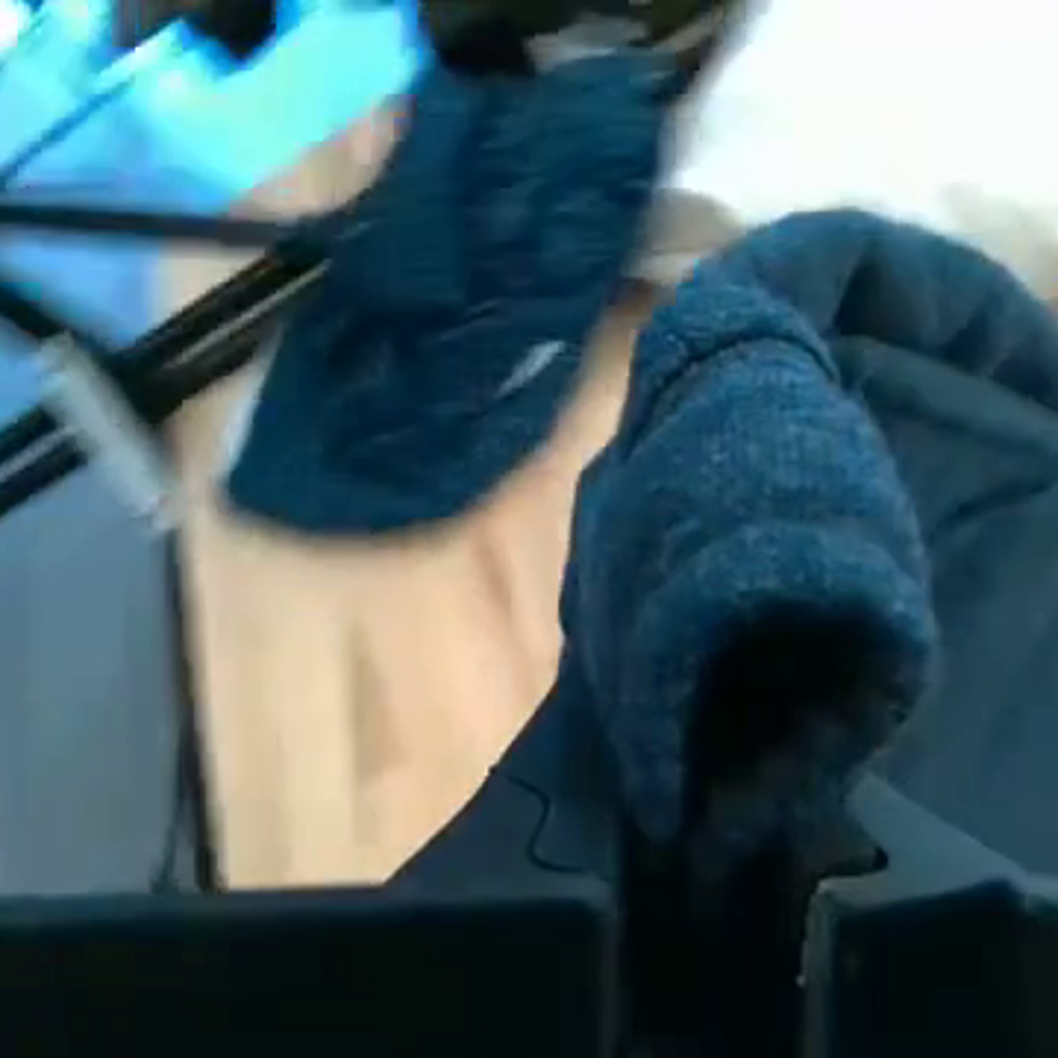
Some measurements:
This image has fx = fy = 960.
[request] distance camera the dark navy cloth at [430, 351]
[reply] 22.8 in or so.
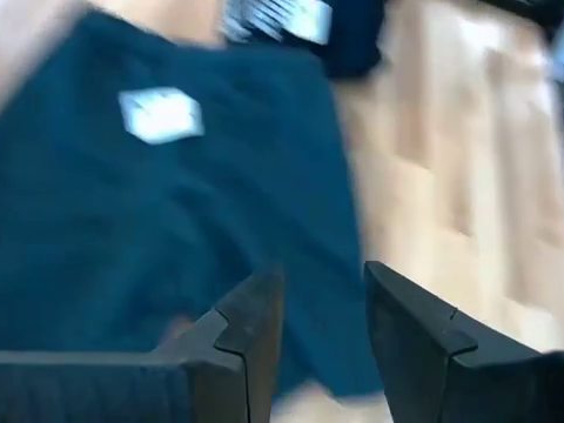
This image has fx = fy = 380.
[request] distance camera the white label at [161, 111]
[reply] 12.8 in or so.
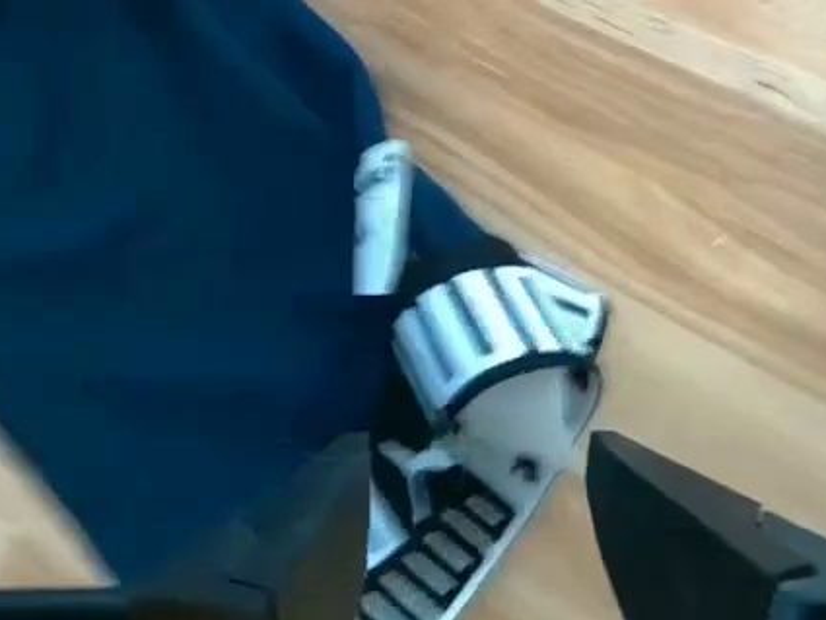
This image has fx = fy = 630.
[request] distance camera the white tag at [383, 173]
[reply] 7.7 in or so.
